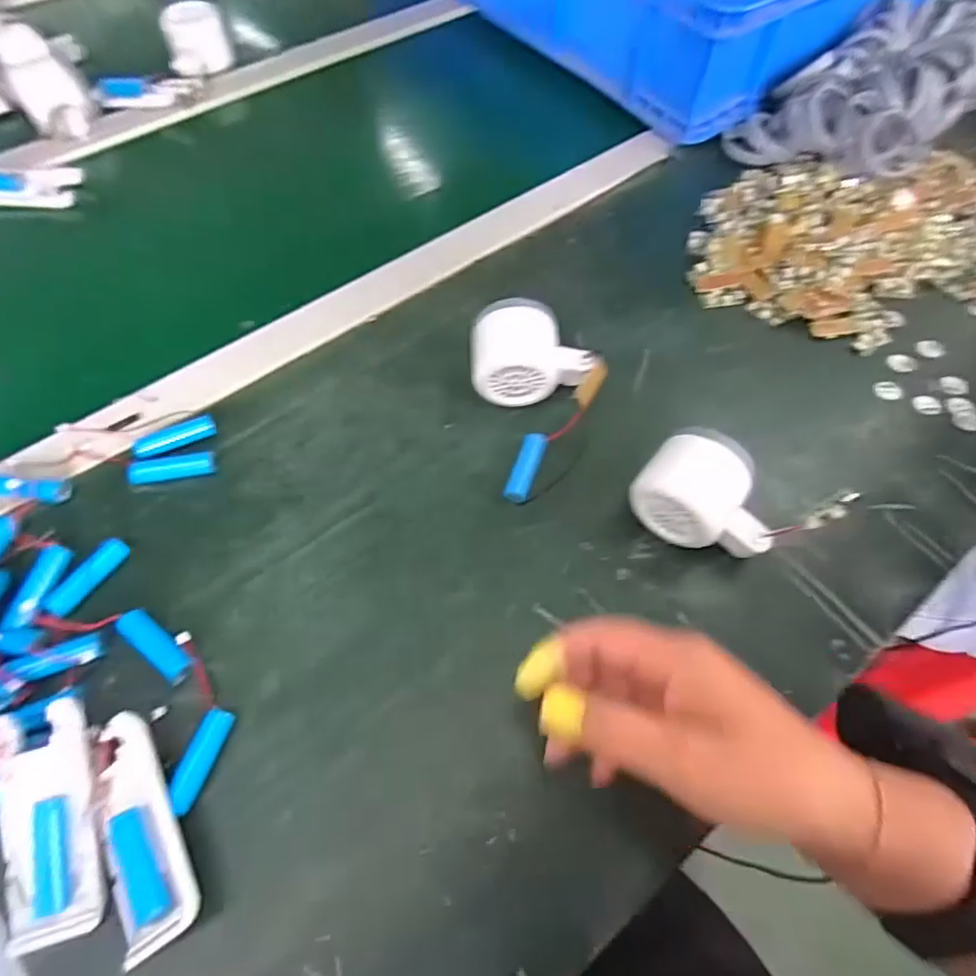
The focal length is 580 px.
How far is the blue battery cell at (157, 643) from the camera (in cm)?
33.7
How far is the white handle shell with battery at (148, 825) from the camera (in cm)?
28.8
